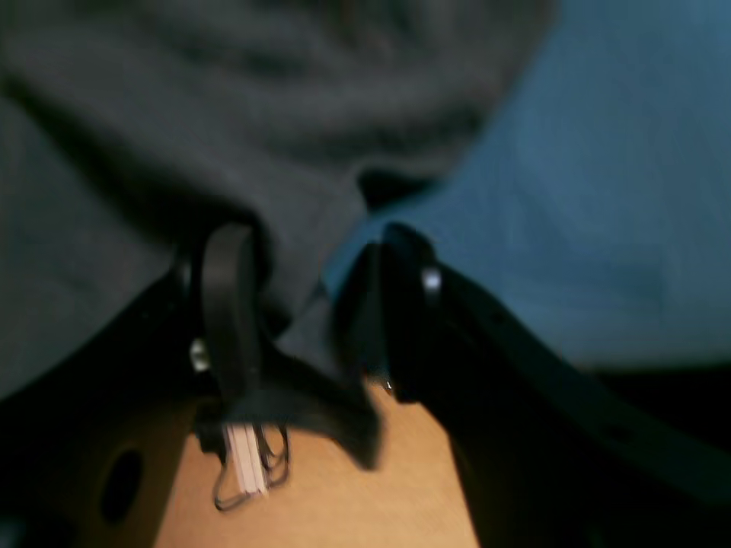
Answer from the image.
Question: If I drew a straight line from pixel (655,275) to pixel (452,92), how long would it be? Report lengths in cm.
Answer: approximately 6.9 cm

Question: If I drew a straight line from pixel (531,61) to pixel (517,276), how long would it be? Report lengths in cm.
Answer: approximately 5.3 cm

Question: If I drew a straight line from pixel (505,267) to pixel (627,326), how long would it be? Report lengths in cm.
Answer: approximately 3.7 cm

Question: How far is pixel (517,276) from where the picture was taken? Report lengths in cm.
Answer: approximately 10.6 cm

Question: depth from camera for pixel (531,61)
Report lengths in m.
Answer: approximately 0.107 m

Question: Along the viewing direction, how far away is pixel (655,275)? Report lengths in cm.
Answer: approximately 11.3 cm

